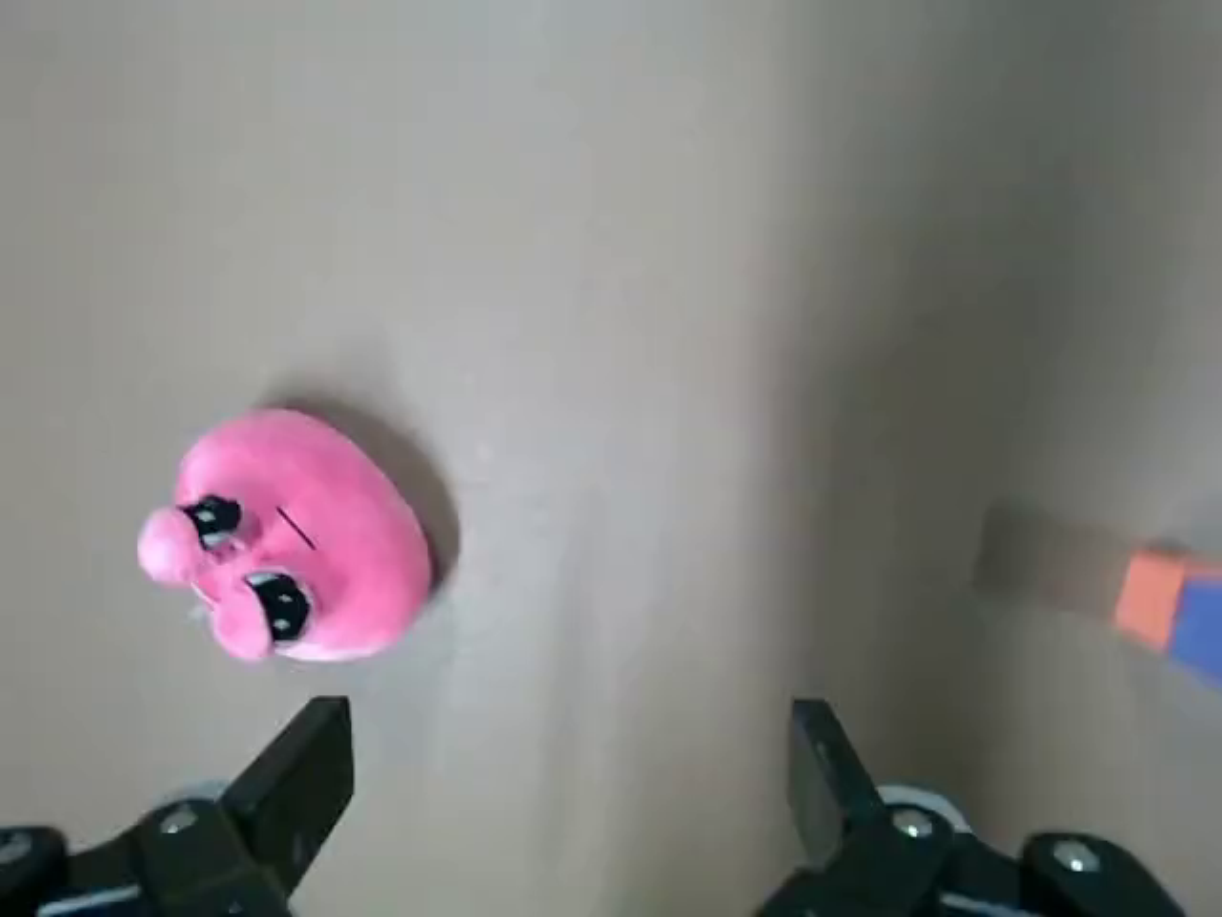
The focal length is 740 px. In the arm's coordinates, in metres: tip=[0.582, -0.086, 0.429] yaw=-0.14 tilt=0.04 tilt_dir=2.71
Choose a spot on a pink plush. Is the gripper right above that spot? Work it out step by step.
Pink plush: pixel (289, 558)
Spot straight below the gripper: (632, 469)
Offset right in the image ≈ -0.211 m
Offset up in the image ≈ -0.040 m
Image right, in the arm's axes = (cos(yaw), sin(yaw)) = (cos(-0.14), sin(-0.14)) = (0.990, -0.140)
Image up, in the arm's axes = (-sin(yaw), cos(yaw)) = (0.140, 0.990)
Move = offset right × image right + offset up × image up = -0.211 × (0.990, -0.140) + (-0.040) × (0.140, 0.990) = (-0.214, -0.010) m
New position = tip + move = (0.582, -0.086) + (-0.214, -0.010) = (0.368, -0.096) m
Length of the move = √((-0.214)² + (-0.010)²) = 0.214 m
Lined up (within 0.02 m)? 0.214 ≥ 0.02, so no
